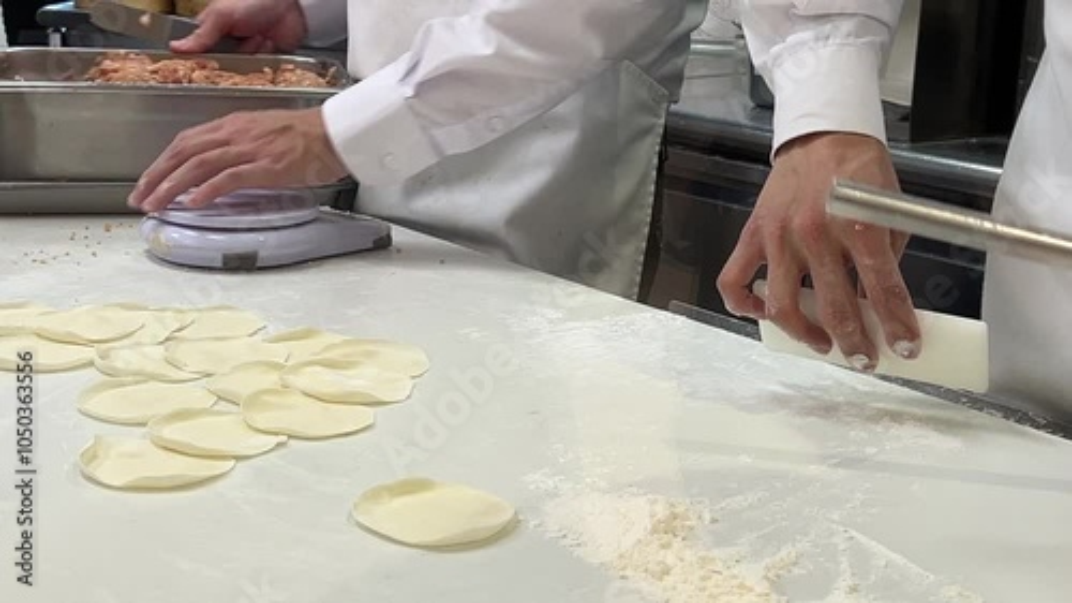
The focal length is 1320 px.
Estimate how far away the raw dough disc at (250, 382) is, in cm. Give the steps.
Opposite edges: (212, 393), (285, 365)
True span ≈ 5.7 cm
Span in the image = √((285 - 212)² + (393 - 365)²) = 78 px
Distance from the camera = focal length · true span / span in the image = 1320 · 5.7 / 78 = 96.5 cm
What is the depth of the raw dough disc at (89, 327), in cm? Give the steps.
Opposite edges: (33, 324), (143, 324)
True span ≈ 8.9 cm
Span in the image = 143 - 33 = 110 px
Distance from the camera = focal length · true span / span in the image = 1320 · 8.9 / 110 = 106.8 cm
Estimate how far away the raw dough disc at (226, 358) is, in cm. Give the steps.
Opposite edges: (165, 357), (288, 352)
True span ≈ 9.6 cm
Span in the image = √((288 - 165)² + (357 - 352)²) = 123 px
Distance from the camera = focal length · true span / span in the image = 1320 · 9.6 / 123 = 103.0 cm
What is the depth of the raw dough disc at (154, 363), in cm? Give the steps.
Opposite edges: (94, 365), (201, 375)
True span ≈ 8.1 cm
Span in the image = √((201 - 94)² + (375 - 365)²) = 107 px
Distance from the camera = focal length · true span / span in the image = 1320 · 8.1 / 107 = 99.9 cm
